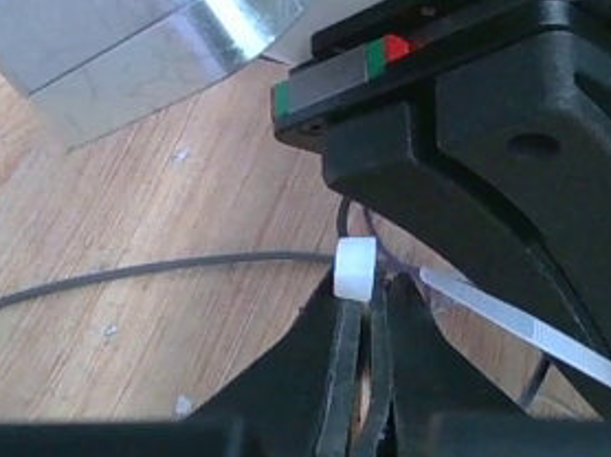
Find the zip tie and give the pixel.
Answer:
(354, 269)

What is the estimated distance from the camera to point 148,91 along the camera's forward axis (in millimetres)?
102

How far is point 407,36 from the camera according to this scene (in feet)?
0.445

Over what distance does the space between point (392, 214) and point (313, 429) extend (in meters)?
0.072

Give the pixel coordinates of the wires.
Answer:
(86, 280)

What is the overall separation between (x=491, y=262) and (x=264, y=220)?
0.449 ft

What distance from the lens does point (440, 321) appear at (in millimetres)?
250

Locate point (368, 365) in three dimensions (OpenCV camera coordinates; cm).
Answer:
(0.8, 1.6, 10.2)

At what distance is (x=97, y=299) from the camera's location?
0.271 meters

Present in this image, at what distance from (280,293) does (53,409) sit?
72mm

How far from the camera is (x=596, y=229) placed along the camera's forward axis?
13.6 centimetres

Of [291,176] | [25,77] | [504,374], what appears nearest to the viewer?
[25,77]

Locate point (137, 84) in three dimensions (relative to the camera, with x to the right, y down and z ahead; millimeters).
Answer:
(-19, -17, 101)

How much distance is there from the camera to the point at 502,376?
0.783 feet

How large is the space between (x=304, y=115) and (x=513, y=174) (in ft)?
0.127

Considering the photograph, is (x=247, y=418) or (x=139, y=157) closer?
(x=247, y=418)

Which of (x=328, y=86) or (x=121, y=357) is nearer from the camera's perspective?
(x=328, y=86)

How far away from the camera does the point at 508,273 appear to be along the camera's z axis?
0.501 ft

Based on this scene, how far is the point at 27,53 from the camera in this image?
4.13 inches
